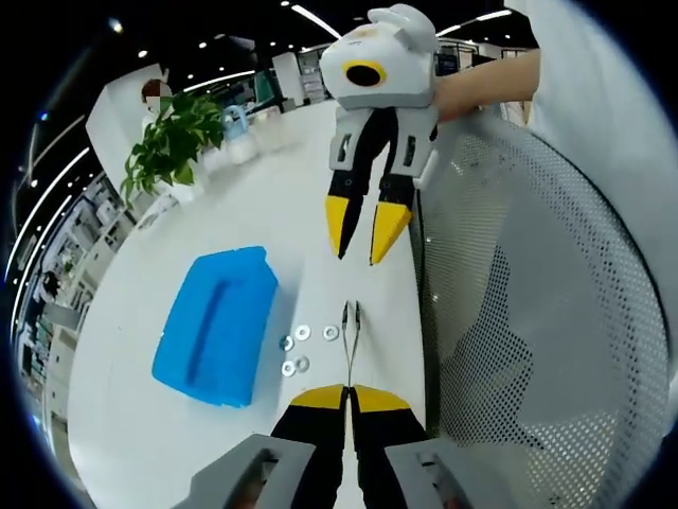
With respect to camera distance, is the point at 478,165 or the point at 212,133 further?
the point at 212,133

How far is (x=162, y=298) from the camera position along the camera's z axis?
306mm

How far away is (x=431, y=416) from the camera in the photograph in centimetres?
16.0

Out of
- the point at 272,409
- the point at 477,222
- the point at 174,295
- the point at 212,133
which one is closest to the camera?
the point at 272,409

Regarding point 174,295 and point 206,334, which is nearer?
point 206,334

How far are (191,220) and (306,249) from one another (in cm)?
40.7

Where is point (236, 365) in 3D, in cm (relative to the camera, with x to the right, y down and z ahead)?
(-10.1, 7.9, 16.8)

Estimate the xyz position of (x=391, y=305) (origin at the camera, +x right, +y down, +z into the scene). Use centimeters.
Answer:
(4.1, 3.0, 22.2)

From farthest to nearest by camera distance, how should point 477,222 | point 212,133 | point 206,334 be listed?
point 212,133 → point 206,334 → point 477,222

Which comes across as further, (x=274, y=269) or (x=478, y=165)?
(x=274, y=269)

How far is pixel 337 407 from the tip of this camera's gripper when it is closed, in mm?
37

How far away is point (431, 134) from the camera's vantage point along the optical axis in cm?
13.5

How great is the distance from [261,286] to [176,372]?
0.16 metres

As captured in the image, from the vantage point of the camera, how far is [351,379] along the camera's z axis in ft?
0.61

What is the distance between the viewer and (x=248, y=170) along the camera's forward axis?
55.9 cm

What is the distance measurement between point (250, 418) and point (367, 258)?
22.1 centimetres

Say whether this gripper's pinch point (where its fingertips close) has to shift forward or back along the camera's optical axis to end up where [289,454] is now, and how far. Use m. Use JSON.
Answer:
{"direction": "back", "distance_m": 0.067}

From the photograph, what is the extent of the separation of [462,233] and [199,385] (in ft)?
1.13

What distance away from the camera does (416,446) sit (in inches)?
2.06

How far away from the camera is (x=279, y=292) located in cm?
26.0

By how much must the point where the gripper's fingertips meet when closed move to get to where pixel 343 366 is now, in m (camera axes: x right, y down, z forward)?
(-0.010, 0.024, 0.078)

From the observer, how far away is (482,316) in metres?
0.18

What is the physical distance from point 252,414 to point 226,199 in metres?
0.48

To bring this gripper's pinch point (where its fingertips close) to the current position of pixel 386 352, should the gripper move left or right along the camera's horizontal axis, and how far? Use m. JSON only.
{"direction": "right", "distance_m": 0.029}

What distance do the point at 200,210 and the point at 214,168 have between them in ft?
1.29

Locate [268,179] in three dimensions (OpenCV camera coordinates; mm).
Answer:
(-196, -229, 471)

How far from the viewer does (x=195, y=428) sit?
164 millimetres
